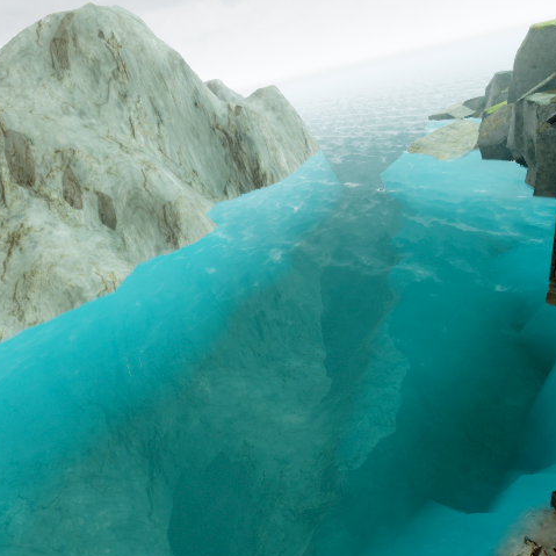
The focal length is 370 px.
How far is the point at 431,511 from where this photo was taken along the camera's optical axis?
30.6 ft

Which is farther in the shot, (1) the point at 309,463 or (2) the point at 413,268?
(2) the point at 413,268

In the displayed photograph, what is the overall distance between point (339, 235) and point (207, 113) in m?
14.2

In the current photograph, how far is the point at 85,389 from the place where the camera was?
15669 millimetres

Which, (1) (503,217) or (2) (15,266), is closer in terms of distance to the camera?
(2) (15,266)

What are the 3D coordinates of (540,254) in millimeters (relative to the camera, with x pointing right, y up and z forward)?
(11308, 1080, 16409)

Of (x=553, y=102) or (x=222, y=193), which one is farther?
(x=222, y=193)

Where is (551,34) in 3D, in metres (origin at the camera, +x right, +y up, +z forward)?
(16.16, 14.45, 21.29)

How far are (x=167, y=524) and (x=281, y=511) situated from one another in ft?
17.8

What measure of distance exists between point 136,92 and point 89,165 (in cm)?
658

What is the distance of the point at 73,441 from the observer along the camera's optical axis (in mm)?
14783

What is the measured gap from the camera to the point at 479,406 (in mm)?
12858

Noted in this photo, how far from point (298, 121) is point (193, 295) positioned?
2103cm

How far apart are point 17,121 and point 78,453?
16.7 m

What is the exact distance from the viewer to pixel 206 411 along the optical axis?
16.7m

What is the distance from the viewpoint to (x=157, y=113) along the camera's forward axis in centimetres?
2296

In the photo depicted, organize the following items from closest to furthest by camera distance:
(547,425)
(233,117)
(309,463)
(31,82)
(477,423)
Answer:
1. (547,425)
2. (477,423)
3. (309,463)
4. (31,82)
5. (233,117)

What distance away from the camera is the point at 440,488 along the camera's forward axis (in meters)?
10.9

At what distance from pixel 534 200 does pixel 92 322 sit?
20.5 m

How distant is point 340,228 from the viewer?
31.6 metres

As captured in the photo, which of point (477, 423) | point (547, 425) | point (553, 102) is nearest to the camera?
point (547, 425)

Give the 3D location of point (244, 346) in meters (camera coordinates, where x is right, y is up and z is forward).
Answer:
(-1.88, -3.68, 20.81)

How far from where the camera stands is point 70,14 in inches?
811
